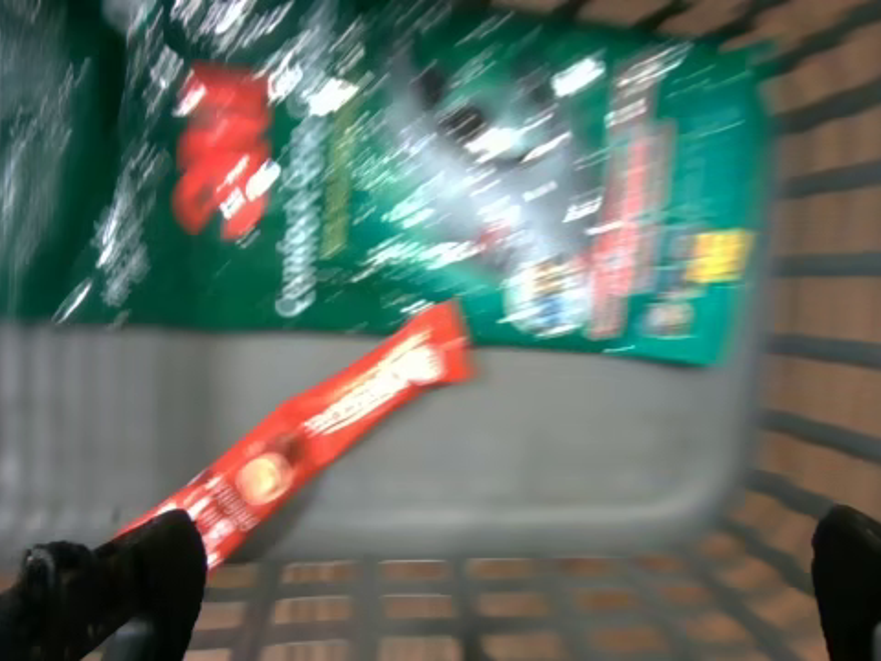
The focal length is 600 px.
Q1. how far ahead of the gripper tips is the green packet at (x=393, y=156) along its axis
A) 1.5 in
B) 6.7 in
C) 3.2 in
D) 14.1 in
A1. B) 6.7 in

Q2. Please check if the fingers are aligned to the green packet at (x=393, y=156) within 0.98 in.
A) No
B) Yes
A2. A) No

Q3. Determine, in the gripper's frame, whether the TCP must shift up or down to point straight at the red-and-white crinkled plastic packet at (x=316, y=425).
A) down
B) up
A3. A) down

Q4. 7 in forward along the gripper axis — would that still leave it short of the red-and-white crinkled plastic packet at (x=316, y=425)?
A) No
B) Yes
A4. A) No

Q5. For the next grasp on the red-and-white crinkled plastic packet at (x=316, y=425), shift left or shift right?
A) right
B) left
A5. B) left

